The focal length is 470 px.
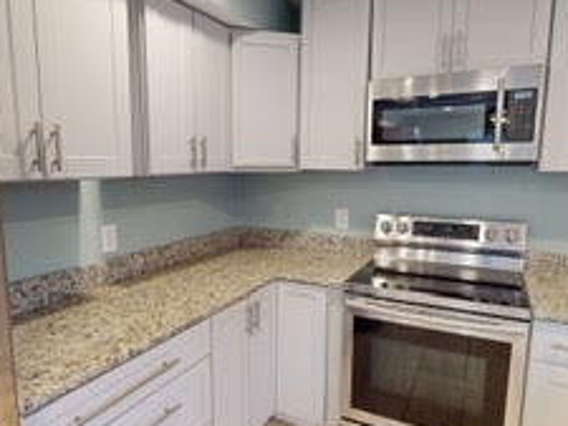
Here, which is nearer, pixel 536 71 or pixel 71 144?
pixel 71 144

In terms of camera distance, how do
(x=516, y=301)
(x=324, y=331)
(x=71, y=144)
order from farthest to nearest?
(x=324, y=331)
(x=516, y=301)
(x=71, y=144)

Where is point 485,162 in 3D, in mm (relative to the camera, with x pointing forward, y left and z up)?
(2211, -922, 225)

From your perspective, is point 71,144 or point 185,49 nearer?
point 71,144

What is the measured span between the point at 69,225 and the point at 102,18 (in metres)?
0.84

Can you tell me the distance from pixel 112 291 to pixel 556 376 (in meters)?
1.88

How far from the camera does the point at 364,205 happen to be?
2.81 meters

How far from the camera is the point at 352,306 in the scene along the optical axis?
219 cm

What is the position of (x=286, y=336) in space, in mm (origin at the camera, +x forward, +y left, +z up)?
(2442, -3, -656)

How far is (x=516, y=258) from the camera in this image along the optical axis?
2407mm

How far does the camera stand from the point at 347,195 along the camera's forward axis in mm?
2846

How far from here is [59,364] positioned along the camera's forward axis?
1317 mm

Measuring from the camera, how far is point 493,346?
193 cm

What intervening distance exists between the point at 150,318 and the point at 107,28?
1.09m

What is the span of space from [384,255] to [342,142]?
0.68m

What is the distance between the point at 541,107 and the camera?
2081 millimetres

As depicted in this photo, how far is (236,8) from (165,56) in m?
0.50

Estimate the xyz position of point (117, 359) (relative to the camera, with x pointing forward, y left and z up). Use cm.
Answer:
(140, 51, -45)

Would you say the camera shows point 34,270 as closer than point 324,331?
Yes

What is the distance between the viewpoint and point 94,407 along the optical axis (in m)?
1.34

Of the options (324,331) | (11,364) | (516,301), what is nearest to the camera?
(11,364)

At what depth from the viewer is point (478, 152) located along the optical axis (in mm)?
2183

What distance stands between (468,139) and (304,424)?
1678mm
